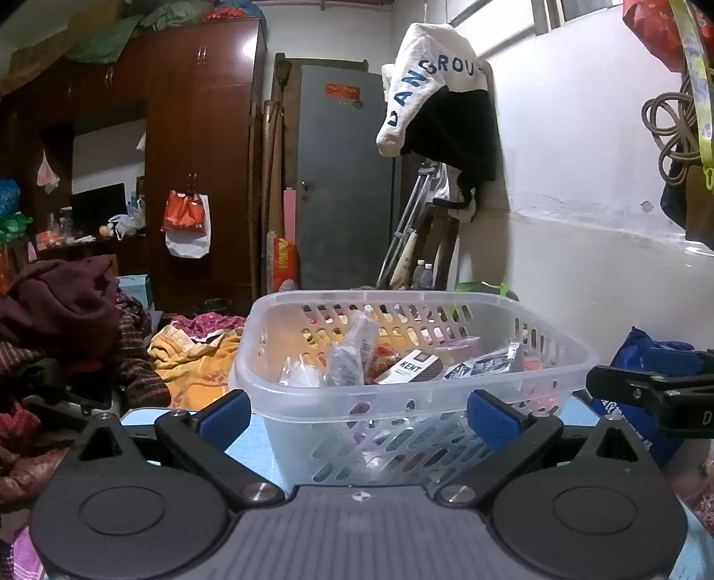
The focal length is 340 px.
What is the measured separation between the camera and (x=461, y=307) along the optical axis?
0.367 meters

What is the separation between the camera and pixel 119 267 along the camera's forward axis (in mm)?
2036

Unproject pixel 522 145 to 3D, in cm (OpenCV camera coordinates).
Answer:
(57.7, -52.0, 99.5)

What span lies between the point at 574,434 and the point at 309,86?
271.6 cm

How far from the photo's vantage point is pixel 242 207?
6.862ft

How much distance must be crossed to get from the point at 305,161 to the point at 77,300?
2050 mm

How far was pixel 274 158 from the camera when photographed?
7.784 feet

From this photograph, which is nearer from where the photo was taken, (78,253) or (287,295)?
(287,295)

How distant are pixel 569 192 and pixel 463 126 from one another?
1.619ft

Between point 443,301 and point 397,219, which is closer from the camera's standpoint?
point 443,301

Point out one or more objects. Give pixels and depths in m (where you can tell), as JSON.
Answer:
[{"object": "clear perforated plastic basket", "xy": [417, 393]}, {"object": "KENT box", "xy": [410, 367], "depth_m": 0.298}]

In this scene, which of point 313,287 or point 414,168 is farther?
point 313,287

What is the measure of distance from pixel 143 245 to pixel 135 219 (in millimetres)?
236

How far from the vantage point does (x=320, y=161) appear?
2.403 metres

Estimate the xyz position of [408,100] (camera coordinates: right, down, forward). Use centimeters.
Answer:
(16.7, -62.6, 96.8)

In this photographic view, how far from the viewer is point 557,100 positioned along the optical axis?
0.783m

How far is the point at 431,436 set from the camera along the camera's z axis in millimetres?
202

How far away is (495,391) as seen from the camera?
18.4 cm
